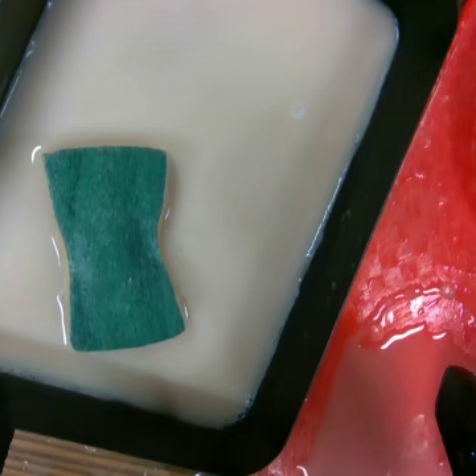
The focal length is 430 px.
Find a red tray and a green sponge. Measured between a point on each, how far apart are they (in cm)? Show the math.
Red tray: at (459, 302), depth ≈ 28.1 cm
Green sponge: at (107, 179), depth ≈ 20.0 cm
Gap in the image plane ≈ 22.0 cm
Depth gap = 28.1 - 20.0 = 8.1 cm
Distance = √(gap in the image plane² + depth gap²) = √(22.0² + 8.1²) = 23.4 cm
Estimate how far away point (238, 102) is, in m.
0.222
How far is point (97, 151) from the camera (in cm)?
19.8
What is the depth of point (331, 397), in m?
0.260
